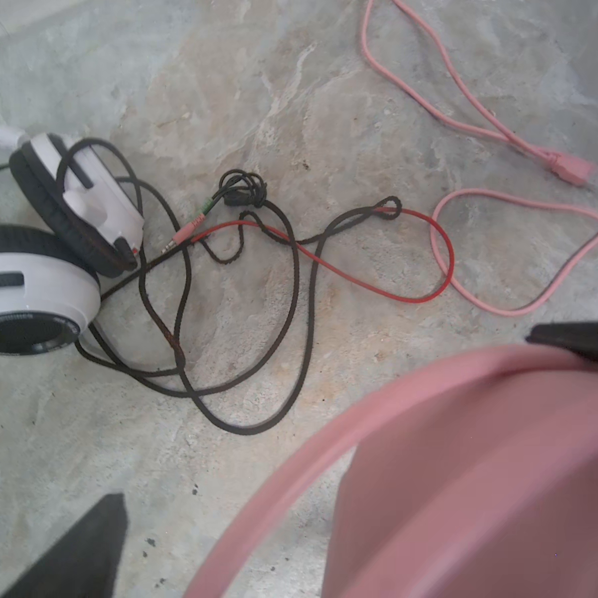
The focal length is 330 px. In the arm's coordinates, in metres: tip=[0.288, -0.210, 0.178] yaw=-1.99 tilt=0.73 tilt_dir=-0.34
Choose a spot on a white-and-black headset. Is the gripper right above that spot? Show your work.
White-and-black headset: at (7, 291)
Where the gripper would land: (248, 512)
Error right in the image: about -0.150 m
Error up in the image: about 0.093 m
Image right, in the arm's axes = (cos(yaw), sin(yaw)) = (cos(-1.99), sin(-1.99)) = (-0.407, -0.913)
Image up, in the arm's axes = (-sin(yaw), cos(yaw)) = (0.913, -0.407)
Move = error right * image right + error up * image up = -0.150 * (-0.407, -0.913) + 0.093 * (0.913, -0.407) = (0.146, 0.099) m
New position = tip + move = (0.288, -0.210) + (0.146, 0.099) = (0.434, -0.111) m
Distance to move = sqrt(0.146^2 + 0.099^2) = 0.176 m
Lined up (within 0.02 m)? 0.176 >= 0.02, so no
